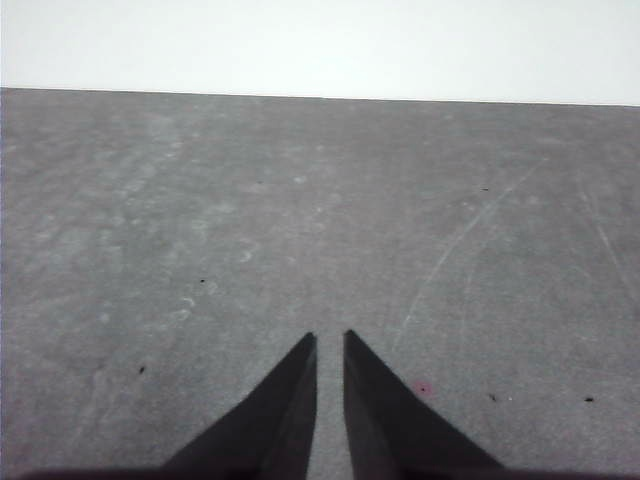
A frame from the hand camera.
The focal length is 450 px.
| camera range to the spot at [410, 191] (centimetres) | 45.1 |
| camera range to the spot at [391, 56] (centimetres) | 65.6 |
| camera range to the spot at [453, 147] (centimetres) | 55.0 |
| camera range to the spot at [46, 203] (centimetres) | 41.1 |
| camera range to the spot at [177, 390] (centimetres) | 24.9 |
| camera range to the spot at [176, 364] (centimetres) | 26.3 |
